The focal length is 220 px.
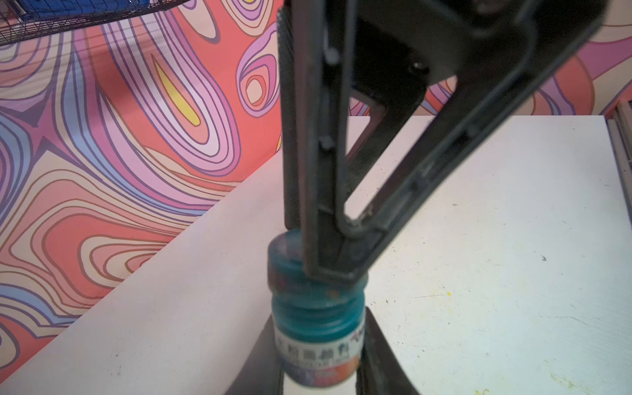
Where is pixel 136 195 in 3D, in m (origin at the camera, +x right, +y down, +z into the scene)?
(-0.381, 0.004, 0.465)

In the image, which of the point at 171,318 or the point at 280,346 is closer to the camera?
the point at 280,346

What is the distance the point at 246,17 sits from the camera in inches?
23.27

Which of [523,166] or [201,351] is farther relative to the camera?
[523,166]

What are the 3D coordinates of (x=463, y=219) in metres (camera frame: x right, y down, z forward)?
(0.226, 0.038, 0.343)

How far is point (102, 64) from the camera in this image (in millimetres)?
402

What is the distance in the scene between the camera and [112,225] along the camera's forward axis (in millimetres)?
443

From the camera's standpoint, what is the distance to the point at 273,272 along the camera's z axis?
7.0 cm

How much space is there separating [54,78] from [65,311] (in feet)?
1.26

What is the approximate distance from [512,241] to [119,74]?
70.5 centimetres

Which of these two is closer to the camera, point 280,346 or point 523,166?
point 280,346

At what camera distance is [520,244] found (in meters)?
0.29

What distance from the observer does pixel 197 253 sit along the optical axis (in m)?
0.46

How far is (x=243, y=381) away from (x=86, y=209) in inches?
21.28

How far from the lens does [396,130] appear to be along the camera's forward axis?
0.330 ft

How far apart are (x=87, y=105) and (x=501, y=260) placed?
0.69 m

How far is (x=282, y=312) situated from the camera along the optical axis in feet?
0.22
